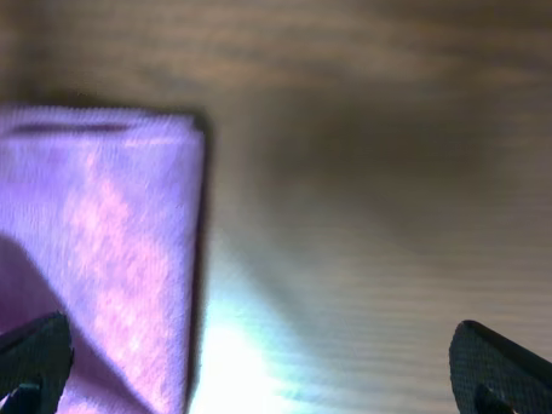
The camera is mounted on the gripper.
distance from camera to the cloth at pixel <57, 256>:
0.19 m.
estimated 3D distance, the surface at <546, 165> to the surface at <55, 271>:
0.24 m.
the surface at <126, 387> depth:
0.18 m.
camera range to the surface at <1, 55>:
0.21 m.
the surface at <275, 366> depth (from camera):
0.19 m.
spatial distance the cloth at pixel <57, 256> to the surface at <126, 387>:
0.07 m.
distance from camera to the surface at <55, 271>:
0.19 m.
